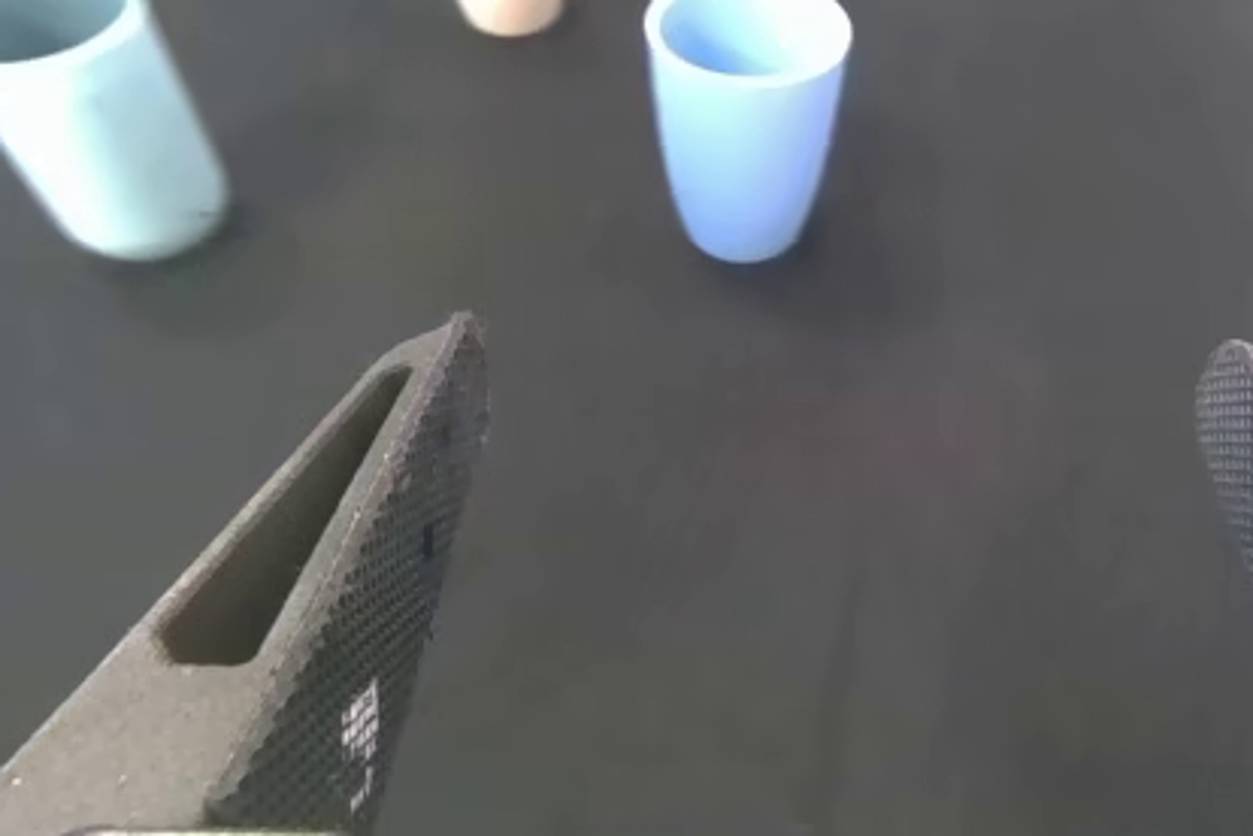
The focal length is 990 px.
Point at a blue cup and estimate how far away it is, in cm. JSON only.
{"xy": [746, 107], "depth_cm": 36.5}
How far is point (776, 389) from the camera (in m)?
0.401
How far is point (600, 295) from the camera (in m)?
0.428
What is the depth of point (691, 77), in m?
0.362
